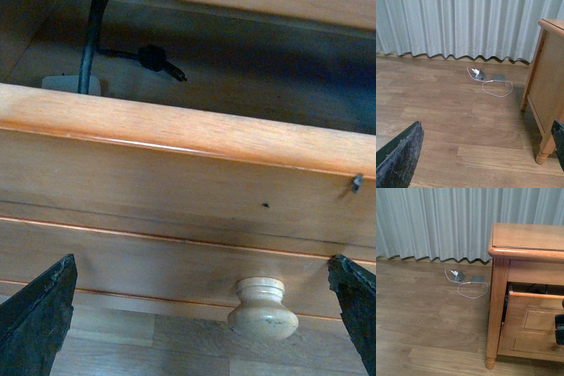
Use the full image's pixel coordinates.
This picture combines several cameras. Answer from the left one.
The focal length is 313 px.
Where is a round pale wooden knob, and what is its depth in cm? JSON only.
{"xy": [263, 308], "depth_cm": 9.8}
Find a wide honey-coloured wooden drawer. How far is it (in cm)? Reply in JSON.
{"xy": [158, 156], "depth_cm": 6.6}
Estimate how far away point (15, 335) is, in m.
0.067
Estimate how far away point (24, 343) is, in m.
0.071
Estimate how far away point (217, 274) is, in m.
0.110
